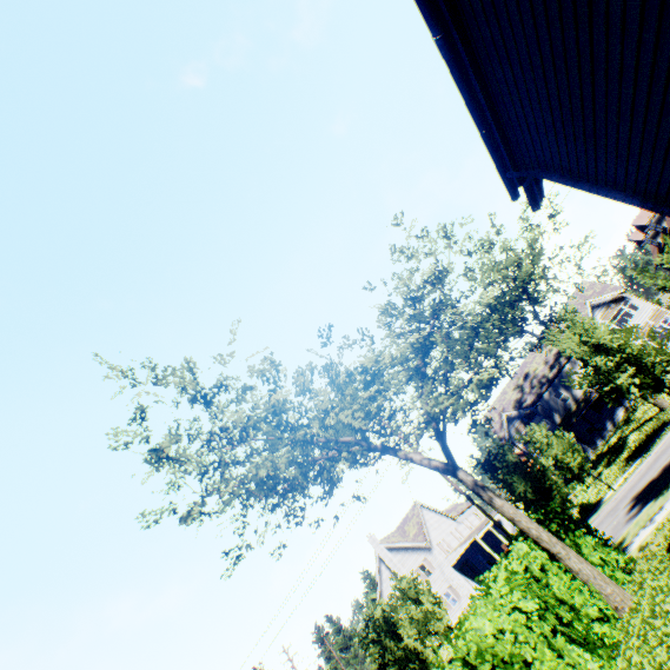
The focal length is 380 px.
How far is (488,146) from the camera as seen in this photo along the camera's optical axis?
24.6 feet

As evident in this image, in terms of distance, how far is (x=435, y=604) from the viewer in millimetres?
31317

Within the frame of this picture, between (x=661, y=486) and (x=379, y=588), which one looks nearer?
(x=661, y=486)

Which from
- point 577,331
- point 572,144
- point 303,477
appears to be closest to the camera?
point 572,144

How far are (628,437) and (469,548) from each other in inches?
1039

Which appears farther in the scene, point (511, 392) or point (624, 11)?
point (511, 392)

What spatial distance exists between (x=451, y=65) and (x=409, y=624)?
2563 cm

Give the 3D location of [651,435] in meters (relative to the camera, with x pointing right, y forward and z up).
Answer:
(22.65, 27.86, -7.13)

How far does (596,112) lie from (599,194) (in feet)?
9.37

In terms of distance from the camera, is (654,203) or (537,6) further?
(654,203)

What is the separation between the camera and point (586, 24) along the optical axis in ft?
14.0

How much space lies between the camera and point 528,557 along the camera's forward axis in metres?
10.4

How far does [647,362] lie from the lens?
16.4m

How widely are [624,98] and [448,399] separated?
354 inches

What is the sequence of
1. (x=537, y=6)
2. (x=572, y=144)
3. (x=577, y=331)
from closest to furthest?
(x=537, y=6) → (x=572, y=144) → (x=577, y=331)

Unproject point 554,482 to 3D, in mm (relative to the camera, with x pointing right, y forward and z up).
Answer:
(10933, 19371, -7330)

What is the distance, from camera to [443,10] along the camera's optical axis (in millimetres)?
4982

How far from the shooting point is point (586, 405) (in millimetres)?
40106

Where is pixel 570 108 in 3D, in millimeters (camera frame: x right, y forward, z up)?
(3624, 5818, 3486)

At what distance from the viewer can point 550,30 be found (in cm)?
462

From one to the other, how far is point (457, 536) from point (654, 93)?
5683cm

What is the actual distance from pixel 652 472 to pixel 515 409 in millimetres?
25736

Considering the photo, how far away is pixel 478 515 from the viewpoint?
59.1m
